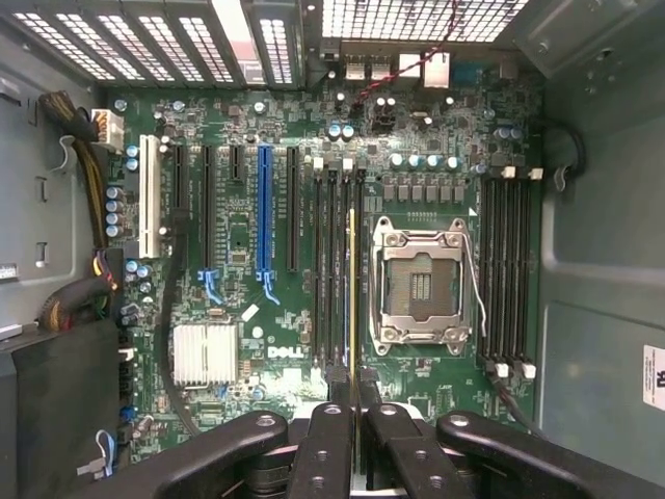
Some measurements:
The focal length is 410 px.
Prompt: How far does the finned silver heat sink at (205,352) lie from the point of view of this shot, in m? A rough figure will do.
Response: About 0.30 metres

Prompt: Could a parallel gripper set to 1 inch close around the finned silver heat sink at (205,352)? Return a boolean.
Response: False

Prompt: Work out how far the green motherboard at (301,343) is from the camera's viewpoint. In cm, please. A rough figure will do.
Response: About 31 centimetres

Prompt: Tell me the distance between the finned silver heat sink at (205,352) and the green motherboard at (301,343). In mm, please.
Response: About 70 millimetres

